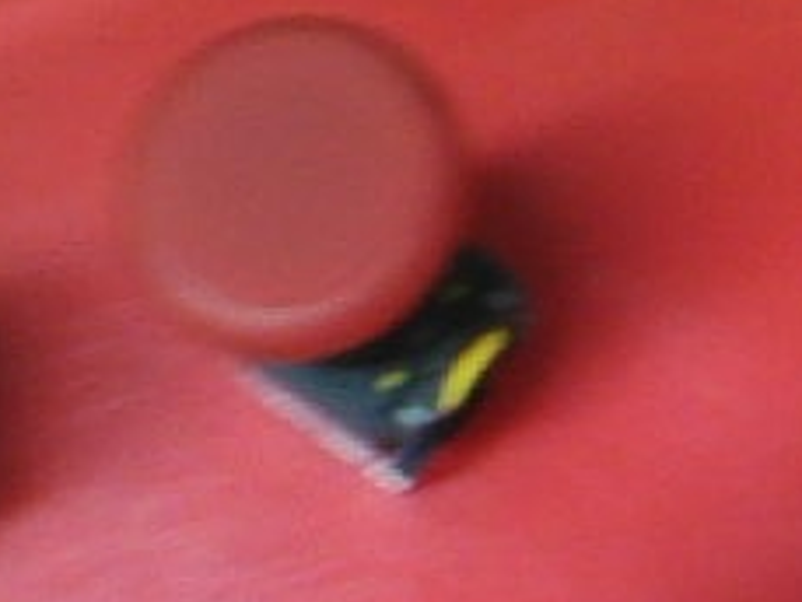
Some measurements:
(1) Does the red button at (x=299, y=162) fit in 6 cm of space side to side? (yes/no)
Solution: yes
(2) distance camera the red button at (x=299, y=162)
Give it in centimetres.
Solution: roughly 18.6 cm
